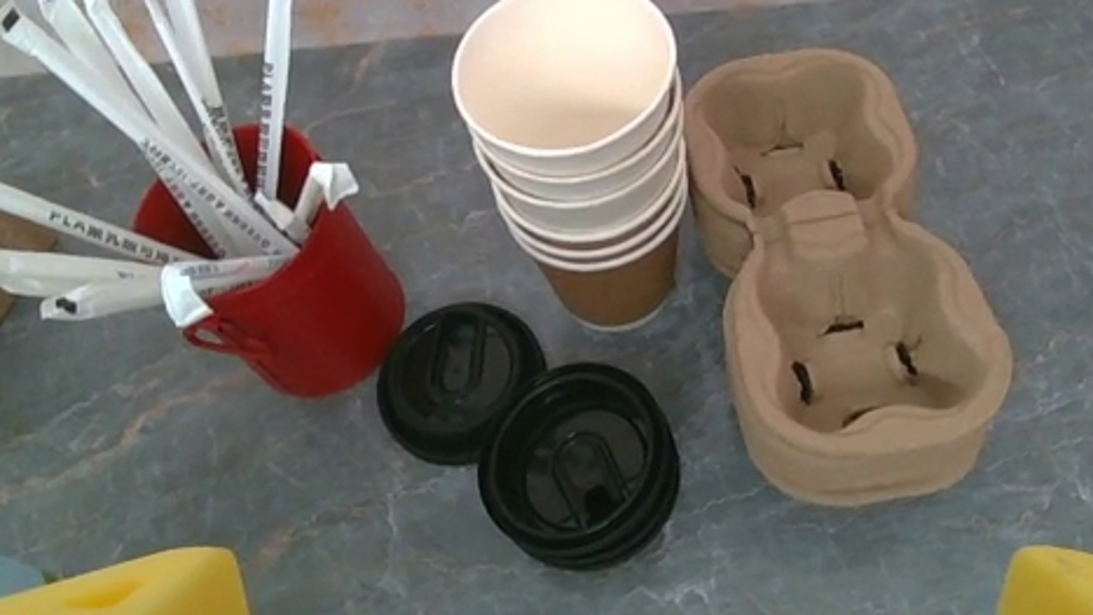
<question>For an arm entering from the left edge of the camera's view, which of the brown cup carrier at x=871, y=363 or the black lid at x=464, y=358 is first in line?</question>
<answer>the black lid</answer>
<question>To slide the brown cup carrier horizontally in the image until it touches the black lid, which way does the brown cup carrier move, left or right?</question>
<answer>left</answer>
